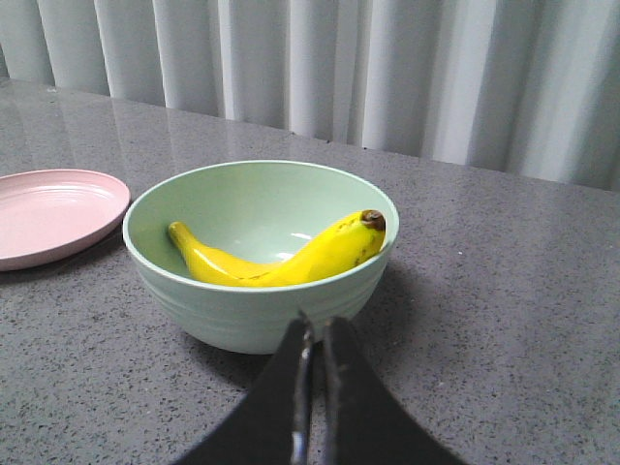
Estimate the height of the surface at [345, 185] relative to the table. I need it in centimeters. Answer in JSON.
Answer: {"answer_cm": 8.7}
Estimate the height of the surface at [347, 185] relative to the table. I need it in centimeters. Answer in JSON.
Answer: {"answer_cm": 8.8}
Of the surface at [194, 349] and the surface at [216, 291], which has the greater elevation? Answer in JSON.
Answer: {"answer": "surface at [216, 291]"}
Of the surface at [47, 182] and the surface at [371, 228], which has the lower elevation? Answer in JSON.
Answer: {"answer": "surface at [47, 182]"}
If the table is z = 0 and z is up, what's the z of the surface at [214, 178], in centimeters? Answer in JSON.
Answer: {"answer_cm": 8.5}
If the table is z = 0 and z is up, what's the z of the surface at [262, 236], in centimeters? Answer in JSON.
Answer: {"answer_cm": 3.3}
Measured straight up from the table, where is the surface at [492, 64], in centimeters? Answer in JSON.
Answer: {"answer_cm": 14.2}
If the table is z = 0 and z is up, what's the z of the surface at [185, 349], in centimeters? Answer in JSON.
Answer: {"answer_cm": 0.0}
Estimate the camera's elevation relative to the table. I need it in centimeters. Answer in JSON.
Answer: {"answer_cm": 25.2}
